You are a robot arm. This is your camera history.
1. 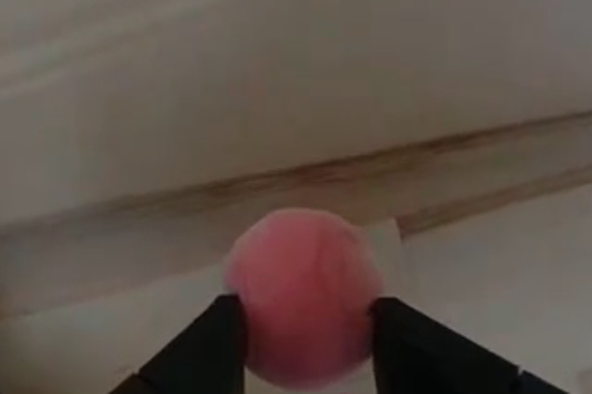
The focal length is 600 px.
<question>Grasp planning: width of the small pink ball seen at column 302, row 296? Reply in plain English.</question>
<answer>For the small pink ball seen at column 302, row 296, the width is 24 mm.</answer>
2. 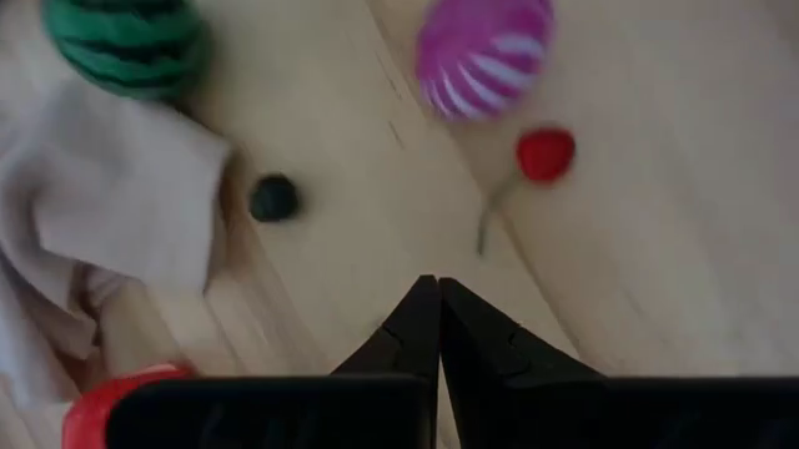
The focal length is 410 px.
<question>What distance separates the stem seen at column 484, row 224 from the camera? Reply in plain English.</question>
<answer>In camera coordinates, the stem seen at column 484, row 224 has a depth of 188 mm.</answer>
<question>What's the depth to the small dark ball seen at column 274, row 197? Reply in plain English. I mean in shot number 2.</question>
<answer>The camera sees the small dark ball seen at column 274, row 197 at a depth of 195 mm.</answer>
